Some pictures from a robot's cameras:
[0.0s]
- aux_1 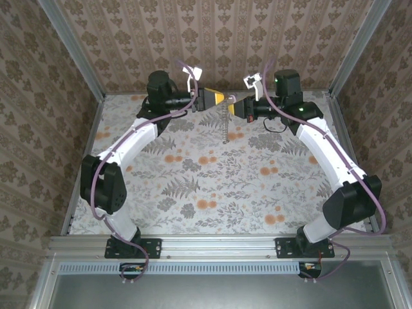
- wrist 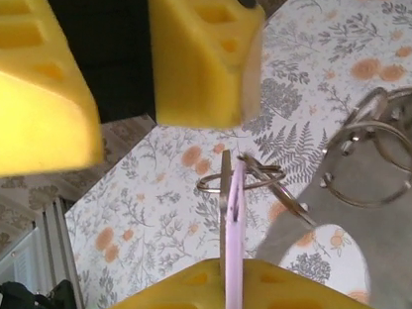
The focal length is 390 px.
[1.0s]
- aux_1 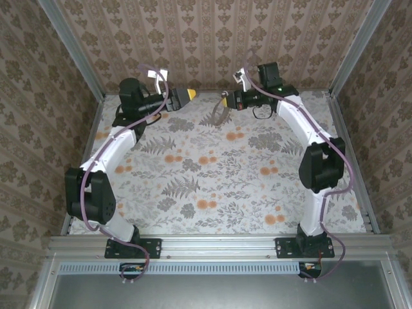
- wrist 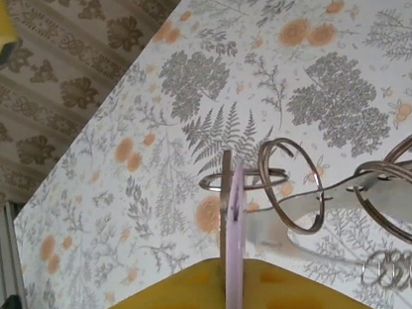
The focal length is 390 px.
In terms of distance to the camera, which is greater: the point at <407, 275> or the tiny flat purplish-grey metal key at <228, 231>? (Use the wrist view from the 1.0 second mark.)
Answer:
I think the point at <407, 275>.
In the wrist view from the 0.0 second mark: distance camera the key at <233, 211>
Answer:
The camera is 6.2 centimetres from the key at <233, 211>.
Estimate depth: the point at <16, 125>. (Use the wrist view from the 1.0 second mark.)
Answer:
Somewhere near 71.6 centimetres.
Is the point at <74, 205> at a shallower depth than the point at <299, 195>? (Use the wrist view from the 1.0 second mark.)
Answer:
no
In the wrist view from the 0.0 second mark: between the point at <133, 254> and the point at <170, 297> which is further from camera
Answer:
The point at <133, 254>, by depth.
